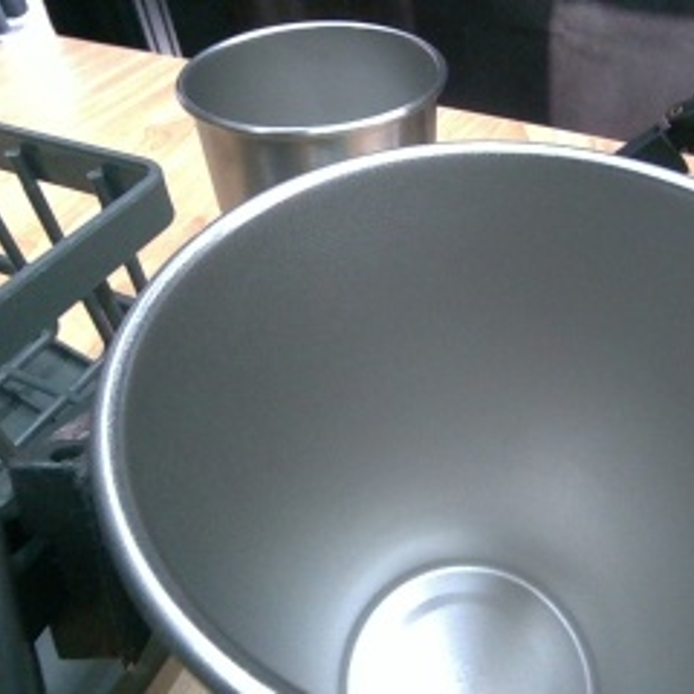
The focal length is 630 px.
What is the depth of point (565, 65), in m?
1.103
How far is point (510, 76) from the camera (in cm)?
116.0
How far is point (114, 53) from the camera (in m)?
0.404
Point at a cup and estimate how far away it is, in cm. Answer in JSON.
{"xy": [307, 93], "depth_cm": 21.9}
